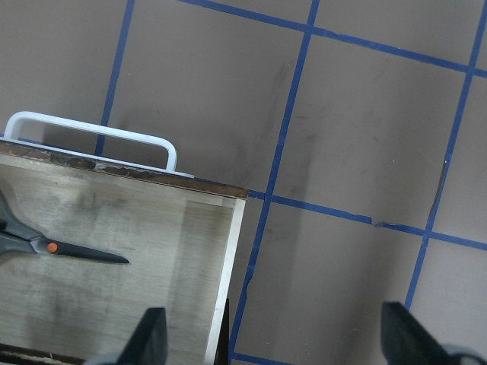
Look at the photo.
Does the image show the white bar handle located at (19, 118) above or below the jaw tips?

above

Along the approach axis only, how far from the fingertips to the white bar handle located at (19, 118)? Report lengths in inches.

7.4 inches

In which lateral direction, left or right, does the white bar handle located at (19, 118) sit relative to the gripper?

left

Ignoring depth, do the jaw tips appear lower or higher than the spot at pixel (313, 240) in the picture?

lower

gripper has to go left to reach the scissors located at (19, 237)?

yes

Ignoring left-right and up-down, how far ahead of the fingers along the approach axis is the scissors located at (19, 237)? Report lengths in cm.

20.2 centimeters

